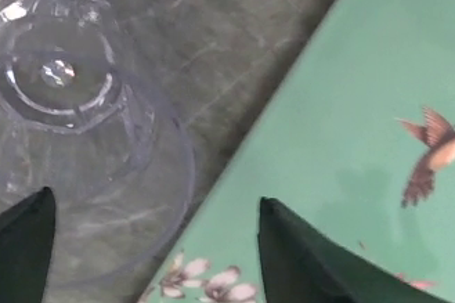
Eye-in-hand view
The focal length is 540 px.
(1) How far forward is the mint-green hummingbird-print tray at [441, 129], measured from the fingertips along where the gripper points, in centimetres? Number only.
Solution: 10
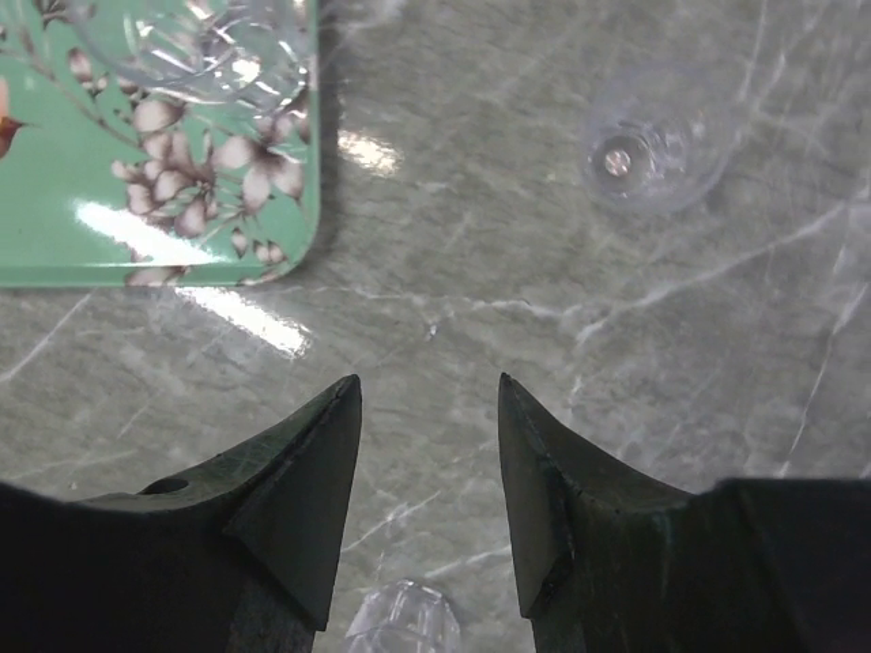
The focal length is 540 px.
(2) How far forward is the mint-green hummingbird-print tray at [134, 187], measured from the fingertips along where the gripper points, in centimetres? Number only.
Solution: 18
